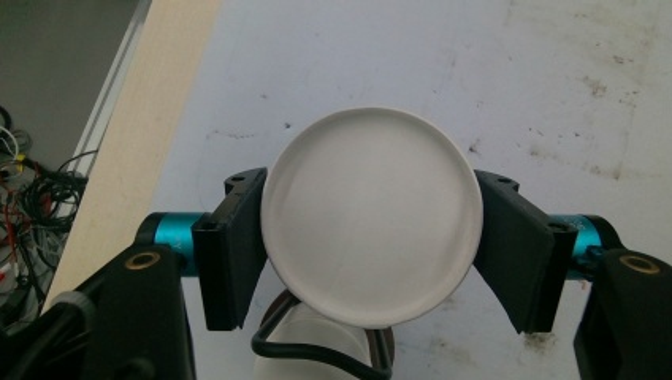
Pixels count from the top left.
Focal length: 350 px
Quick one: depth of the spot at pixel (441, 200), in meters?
0.088 m
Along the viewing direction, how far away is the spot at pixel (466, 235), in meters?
0.086 m
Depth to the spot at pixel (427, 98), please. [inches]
11.4 in
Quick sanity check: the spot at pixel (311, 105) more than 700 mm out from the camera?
no
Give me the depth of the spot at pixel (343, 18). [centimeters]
29.6 cm
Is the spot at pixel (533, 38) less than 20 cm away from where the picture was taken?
no
